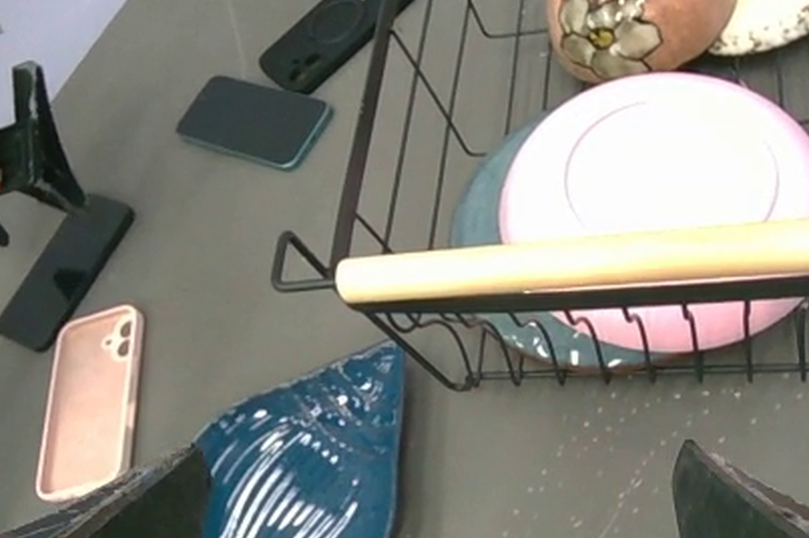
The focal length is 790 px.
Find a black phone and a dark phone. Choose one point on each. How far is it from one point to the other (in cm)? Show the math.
Black phone: pixel (83, 243), depth ~ 68.4 cm
Dark phone: pixel (332, 33), depth ~ 69.4 cm
Offset across the image ~ 28.6 cm
Depth offset = 69.4 - 68.4 = 1.0 cm
Distance = sqrt(offset across the image**2 + depth offset**2) = sqrt(28.6**2 + 1.0**2) = 28.6 cm
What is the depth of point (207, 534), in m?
0.485
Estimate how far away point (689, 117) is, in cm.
46.7
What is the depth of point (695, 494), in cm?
13.7
